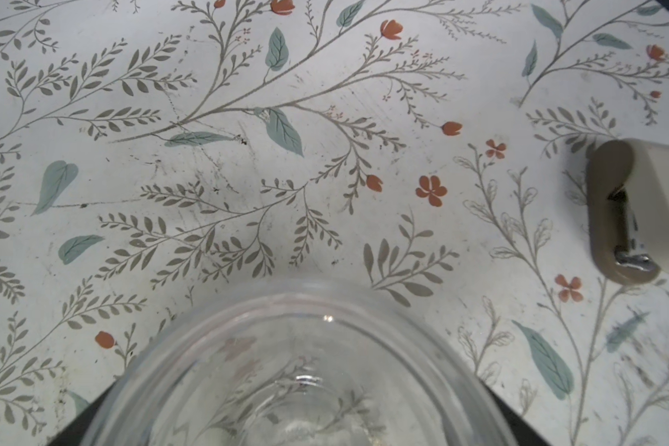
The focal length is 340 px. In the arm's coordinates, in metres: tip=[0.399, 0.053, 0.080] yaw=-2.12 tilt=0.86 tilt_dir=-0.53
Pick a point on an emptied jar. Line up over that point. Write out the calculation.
Emptied jar: pixel (296, 397)
Where the gripper would land: (307, 378)
Gap right in the image: about -0.005 m
Gap up in the image: about -0.007 m
Image right, in the arm's axes = (cos(yaw), sin(yaw)) = (cos(-2.12), sin(-2.12)) = (-0.522, -0.853)
Image up, in the arm's axes = (-sin(yaw), cos(yaw)) = (0.853, -0.522)
Move = gap right * image right + gap up * image up = -0.005 * (-0.522, -0.853) + (-0.007) * (0.853, -0.522) = (-0.003, 0.008) m
Goal = tip + move = (0.399, 0.053) + (-0.003, 0.008) = (0.396, 0.061) m
Length of the move = sqrt((-0.003)^2 + 0.008^2) = 0.009 m
Lined up before moving (within 0.02 m)? 0.009 < 0.02, so yes
